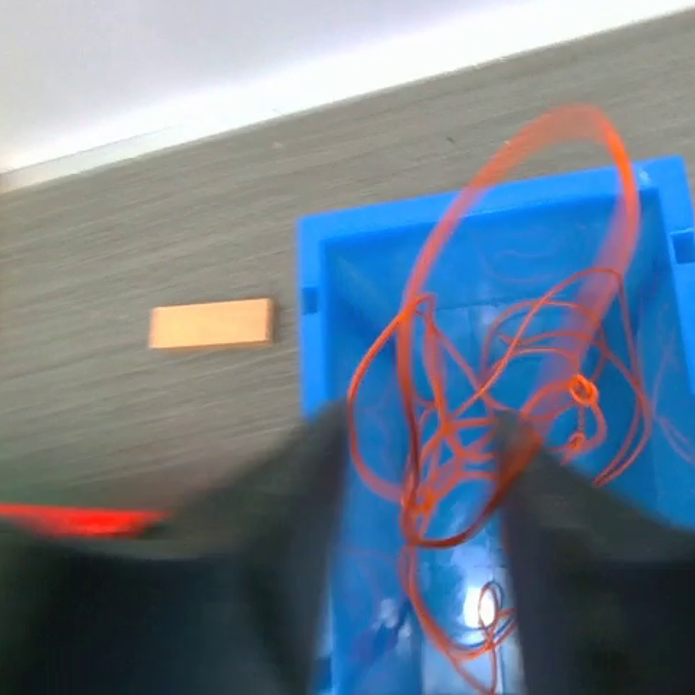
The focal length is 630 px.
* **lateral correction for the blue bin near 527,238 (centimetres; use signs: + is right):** 4.2
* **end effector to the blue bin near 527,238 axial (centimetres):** 11.7
